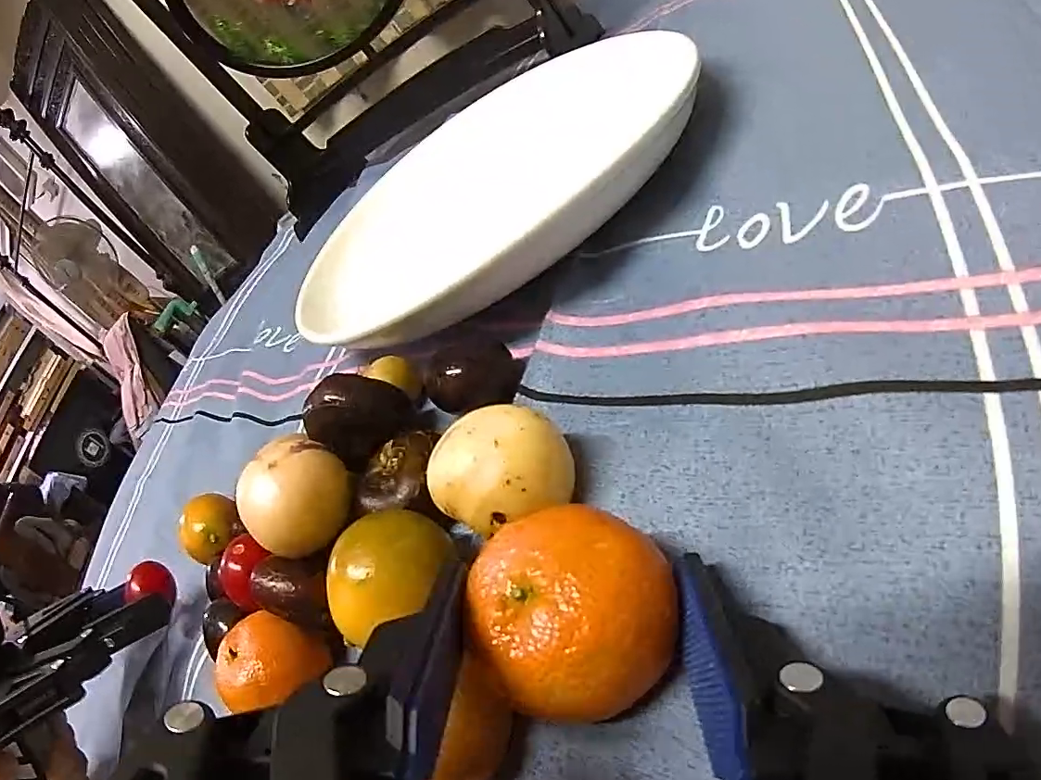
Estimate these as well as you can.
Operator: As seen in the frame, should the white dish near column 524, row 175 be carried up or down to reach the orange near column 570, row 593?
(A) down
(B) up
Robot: A
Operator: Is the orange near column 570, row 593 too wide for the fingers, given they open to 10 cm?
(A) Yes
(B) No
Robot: B
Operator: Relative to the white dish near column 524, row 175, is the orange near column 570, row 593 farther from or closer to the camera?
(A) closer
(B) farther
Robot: A
